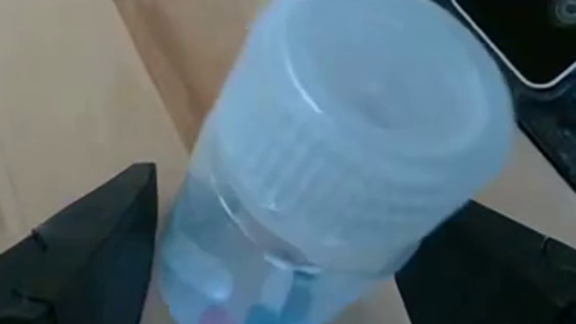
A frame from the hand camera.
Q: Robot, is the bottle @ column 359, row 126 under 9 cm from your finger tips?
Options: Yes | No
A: Yes
